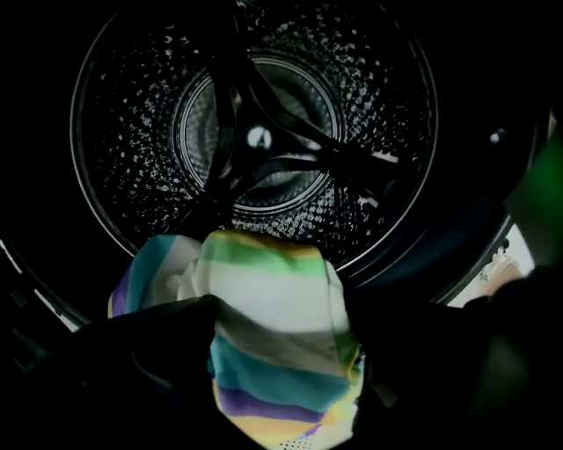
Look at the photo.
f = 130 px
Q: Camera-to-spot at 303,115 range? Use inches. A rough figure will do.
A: 12 in.
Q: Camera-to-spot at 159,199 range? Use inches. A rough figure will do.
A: 10 in.
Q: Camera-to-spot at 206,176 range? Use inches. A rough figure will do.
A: 15 in.
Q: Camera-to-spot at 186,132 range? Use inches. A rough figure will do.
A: 12 in.
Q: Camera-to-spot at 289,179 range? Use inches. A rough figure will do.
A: 17 in.
